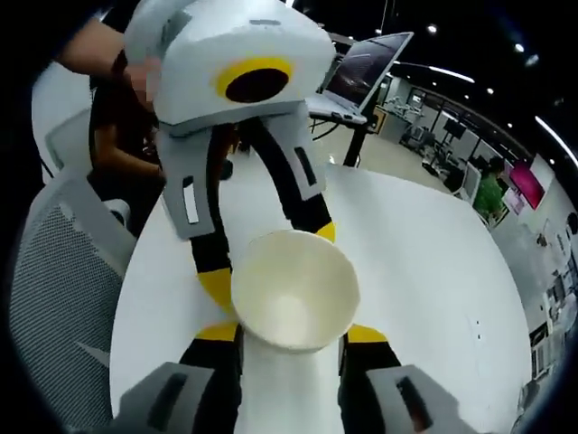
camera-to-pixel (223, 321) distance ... 179 millimetres.
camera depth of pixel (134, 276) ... 180 millimetres.
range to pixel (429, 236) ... 357 millimetres.
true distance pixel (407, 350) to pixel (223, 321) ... 240 millimetres.
